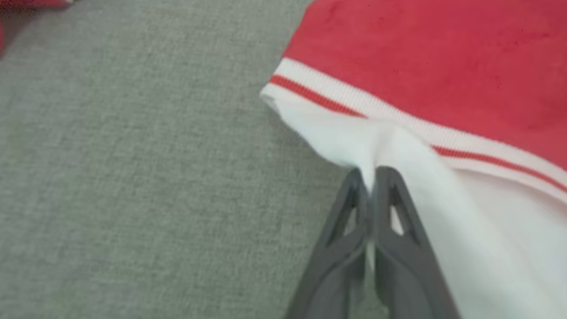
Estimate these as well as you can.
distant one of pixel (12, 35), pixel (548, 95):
pixel (12, 35)
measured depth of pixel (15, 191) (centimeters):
14.3
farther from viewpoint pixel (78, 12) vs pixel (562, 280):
pixel (78, 12)
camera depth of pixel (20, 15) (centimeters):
19.5
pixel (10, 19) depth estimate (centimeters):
19.3
